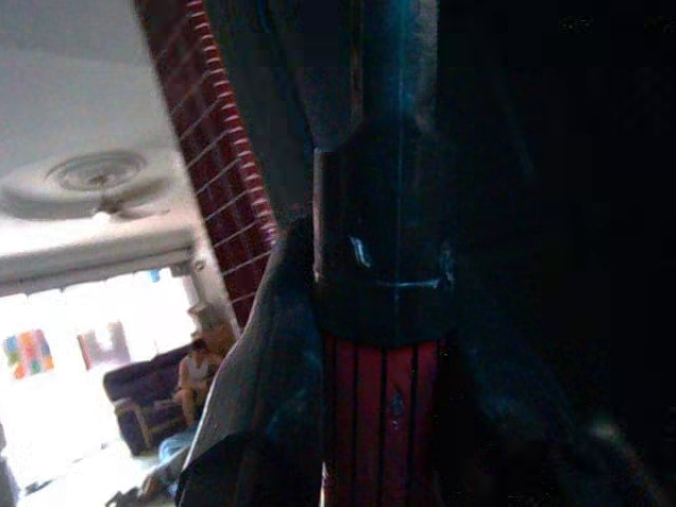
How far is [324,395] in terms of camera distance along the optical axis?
6.6 cm

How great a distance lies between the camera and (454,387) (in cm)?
5.9

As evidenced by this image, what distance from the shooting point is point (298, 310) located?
65 millimetres

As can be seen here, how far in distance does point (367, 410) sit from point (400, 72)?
0.162 ft

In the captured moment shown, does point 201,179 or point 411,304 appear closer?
point 411,304

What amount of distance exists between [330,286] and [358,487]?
34 mm

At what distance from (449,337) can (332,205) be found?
0.083 feet

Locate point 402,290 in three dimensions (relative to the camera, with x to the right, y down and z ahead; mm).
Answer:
(9, 5, 60)

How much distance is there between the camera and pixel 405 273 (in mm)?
60

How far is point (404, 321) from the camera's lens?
0.061 meters

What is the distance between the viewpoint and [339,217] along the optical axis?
0.200 feet

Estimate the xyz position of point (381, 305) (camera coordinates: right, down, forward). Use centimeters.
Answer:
(0.6, 0.7, 6.1)

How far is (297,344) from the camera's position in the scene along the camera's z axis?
60 millimetres

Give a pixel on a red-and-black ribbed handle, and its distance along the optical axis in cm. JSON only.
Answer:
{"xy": [386, 423], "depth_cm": 6.5}

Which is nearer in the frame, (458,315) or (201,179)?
(458,315)

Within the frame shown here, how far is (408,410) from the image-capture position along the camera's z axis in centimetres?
6.4
